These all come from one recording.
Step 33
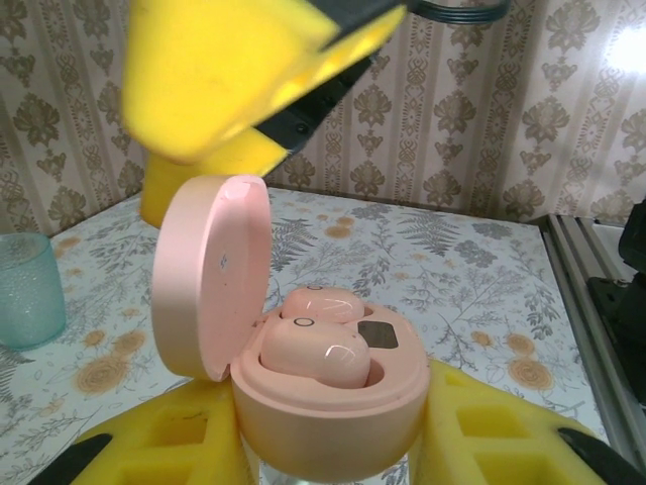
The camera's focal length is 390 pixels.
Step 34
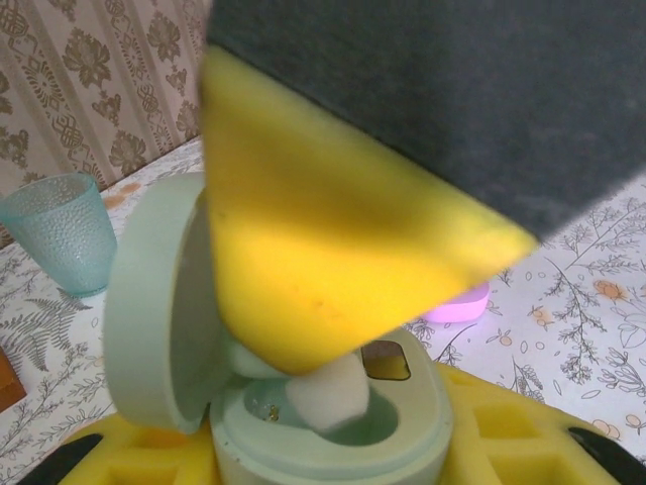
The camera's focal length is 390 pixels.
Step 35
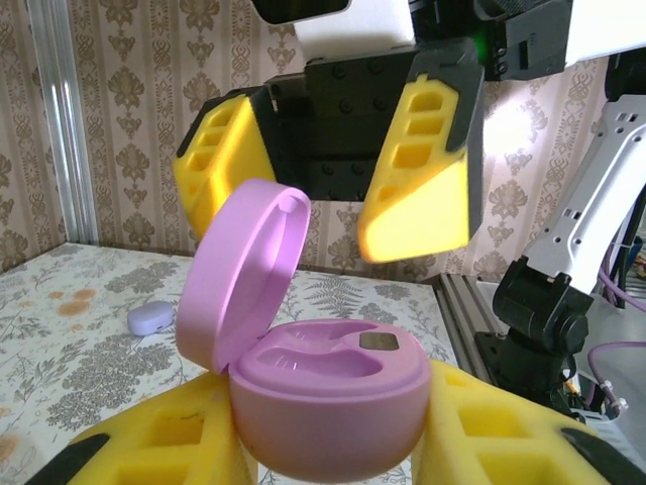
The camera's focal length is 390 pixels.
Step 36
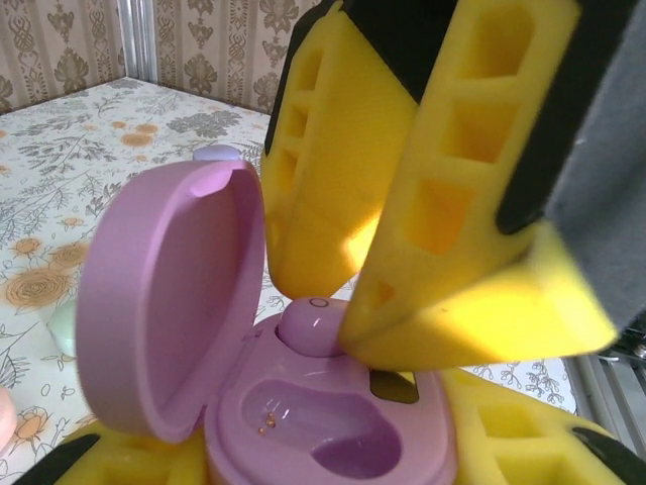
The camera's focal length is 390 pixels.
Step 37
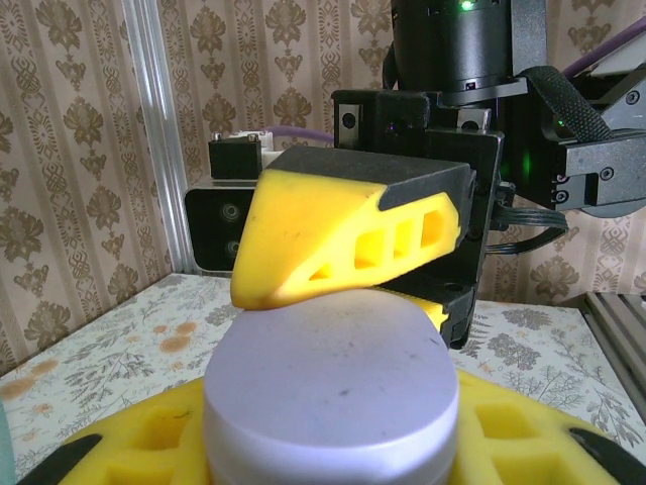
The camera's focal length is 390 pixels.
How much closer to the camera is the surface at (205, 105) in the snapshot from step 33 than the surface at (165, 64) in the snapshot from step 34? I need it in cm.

56.3cm

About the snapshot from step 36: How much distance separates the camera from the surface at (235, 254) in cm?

8.8cm

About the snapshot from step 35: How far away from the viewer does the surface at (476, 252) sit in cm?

74.1cm

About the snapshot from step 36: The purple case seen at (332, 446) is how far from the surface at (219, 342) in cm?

3.1cm

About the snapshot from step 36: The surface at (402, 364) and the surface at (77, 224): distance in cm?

39.8cm

